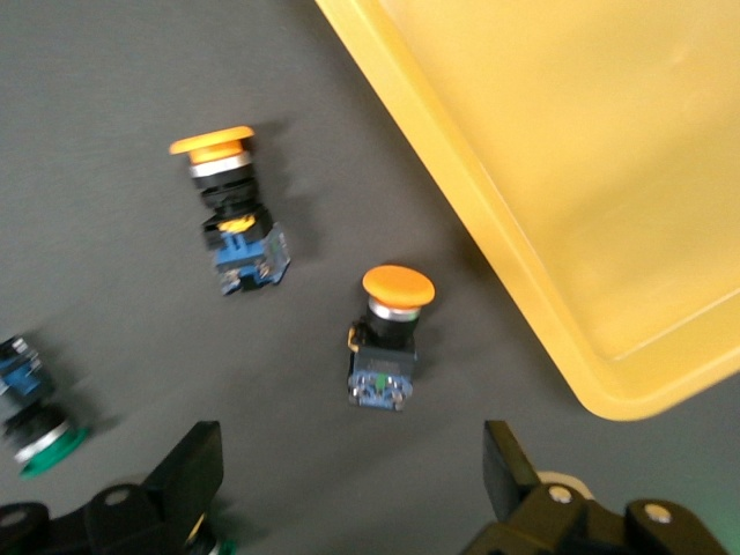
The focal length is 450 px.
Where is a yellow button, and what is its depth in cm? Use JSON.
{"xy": [397, 286], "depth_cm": 23.7}
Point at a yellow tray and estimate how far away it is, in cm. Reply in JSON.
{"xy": [574, 124], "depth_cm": 23.0}
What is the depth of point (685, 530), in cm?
9.0
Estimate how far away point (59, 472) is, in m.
0.310
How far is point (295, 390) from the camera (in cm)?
28.9
